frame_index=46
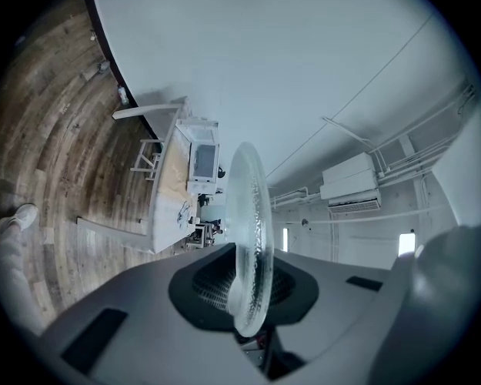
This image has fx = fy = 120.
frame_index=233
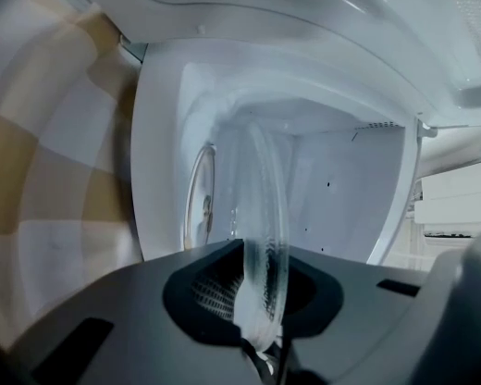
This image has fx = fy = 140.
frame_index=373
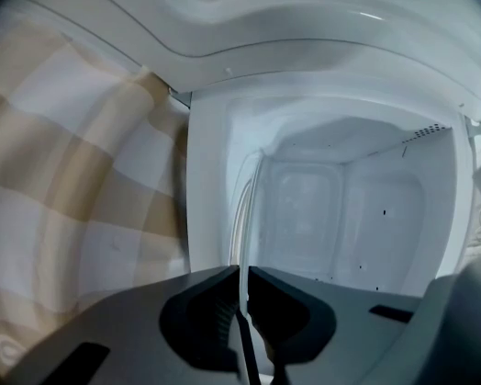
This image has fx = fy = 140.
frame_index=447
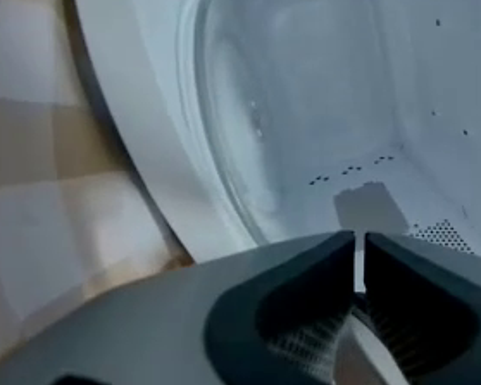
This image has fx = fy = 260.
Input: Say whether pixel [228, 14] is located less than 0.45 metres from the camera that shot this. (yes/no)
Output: Yes
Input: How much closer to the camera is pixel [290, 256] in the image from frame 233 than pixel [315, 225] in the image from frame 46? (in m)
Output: 2.75 metres
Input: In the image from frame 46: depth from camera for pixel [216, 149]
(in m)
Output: ~0.93 metres
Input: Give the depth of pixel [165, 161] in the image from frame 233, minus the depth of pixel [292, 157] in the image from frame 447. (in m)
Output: -0.32 metres
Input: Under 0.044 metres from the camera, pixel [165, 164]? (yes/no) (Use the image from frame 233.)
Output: No
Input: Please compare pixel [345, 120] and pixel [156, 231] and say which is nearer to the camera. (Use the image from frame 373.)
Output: Pixel [156, 231]
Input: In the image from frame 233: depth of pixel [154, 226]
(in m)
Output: ~0.08 metres
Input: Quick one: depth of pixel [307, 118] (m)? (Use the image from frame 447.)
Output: ~0.37 metres
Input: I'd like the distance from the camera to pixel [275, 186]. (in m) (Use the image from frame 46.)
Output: ~3.51 metres
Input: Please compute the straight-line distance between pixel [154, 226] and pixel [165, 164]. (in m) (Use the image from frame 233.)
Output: ~0.04 metres
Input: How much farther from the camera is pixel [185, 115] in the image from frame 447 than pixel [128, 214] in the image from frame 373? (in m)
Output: 0.06 metres
